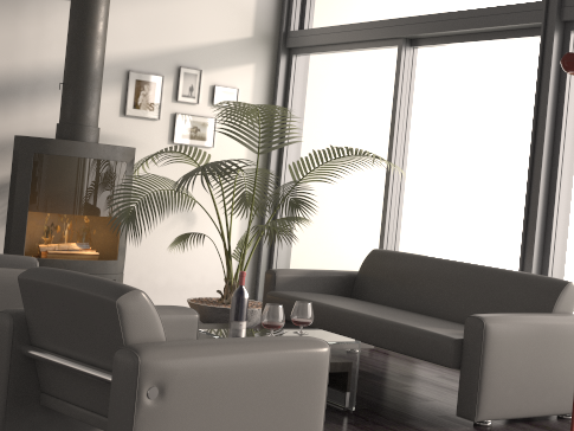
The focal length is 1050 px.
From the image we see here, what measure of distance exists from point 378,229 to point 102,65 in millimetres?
3218

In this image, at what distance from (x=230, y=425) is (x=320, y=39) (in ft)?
17.5

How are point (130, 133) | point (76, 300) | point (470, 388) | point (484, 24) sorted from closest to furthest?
point (76, 300) < point (470, 388) < point (484, 24) < point (130, 133)

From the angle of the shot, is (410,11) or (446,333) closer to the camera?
(446,333)

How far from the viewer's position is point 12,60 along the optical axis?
308 inches

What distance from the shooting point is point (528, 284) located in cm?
565

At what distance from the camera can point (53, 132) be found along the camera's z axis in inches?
316

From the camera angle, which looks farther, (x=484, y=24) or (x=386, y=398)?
(x=484, y=24)

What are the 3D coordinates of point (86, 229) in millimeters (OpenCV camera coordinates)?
(-1433, 96, 7830)

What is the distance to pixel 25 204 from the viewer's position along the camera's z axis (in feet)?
24.0

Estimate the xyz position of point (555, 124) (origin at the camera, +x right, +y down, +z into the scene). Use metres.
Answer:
(1.62, -0.55, 6.20)

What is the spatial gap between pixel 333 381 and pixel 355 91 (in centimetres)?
459

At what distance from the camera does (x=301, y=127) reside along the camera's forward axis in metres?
9.01

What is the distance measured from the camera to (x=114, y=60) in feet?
26.9

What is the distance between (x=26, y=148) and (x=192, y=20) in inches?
75.7

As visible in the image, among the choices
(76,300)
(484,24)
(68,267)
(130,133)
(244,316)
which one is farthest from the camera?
(130,133)

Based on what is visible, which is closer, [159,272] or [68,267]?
[68,267]

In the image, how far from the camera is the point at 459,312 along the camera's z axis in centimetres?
599

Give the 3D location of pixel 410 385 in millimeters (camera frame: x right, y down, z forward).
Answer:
(707, 975, 6005)

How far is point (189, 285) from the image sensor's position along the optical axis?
28.5 ft

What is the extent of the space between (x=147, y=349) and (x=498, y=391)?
89.5 inches

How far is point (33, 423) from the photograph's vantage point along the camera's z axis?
13.1 ft

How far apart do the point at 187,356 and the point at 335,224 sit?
6021 millimetres
